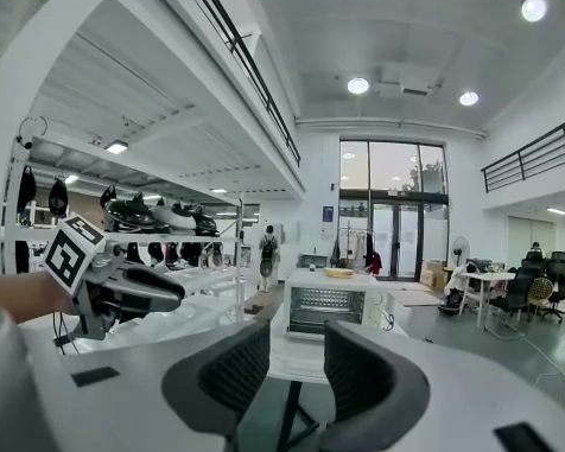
Find the depth of the oven at (328, 305).
about 0.90 m
Distance of the spot at (338, 220) from the lens?
about 5.02 m
Tell me the distance from the viewpoint to the spot at (190, 150).
about 2.77 m
What is the direct line distance between the oven at (328, 305) and the spot at (354, 188)?
about 4.86 m
